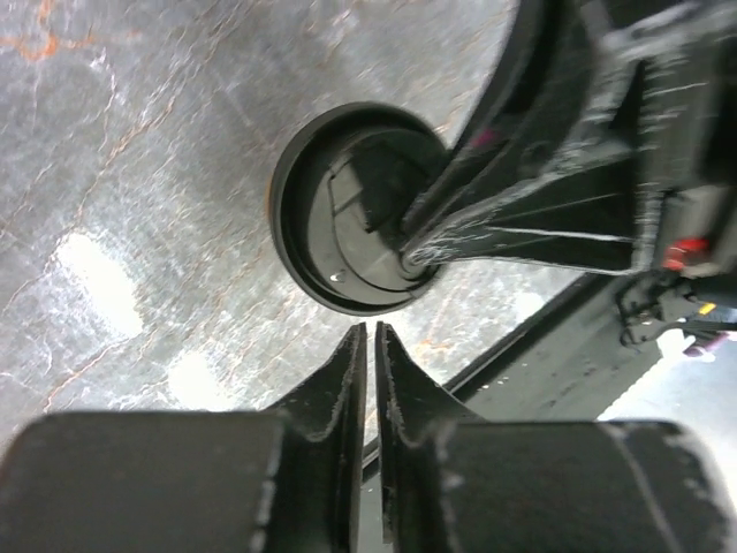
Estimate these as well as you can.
- I need the actual distance from the point at (66,70) to the lid at (340,207), not the on-screen one.
- 0.160 metres
- How far off is the point at (194,336) from whoever took this picture?
- 0.263 metres
- depth of the lid at (340,207)
- 0.169 metres
- I need the actual distance from the point at (146,328) to the point at (160,60), not the on-screen one.
- 0.143 metres
- Estimate the distance from the camera to the point at (66,70).
- 0.214 metres
- From the camera, how far is the point at (160,60)?
- 0.228 metres
